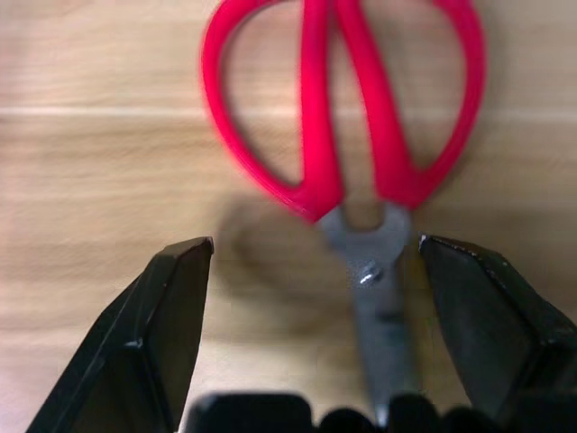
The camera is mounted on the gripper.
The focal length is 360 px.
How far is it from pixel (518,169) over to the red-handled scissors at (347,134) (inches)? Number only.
2.1

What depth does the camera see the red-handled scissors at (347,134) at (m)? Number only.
0.113

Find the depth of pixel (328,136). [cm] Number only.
11.0

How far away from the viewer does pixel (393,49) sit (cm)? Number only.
11.5

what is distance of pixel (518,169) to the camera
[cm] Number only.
10.7

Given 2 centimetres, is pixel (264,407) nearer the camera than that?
Nope

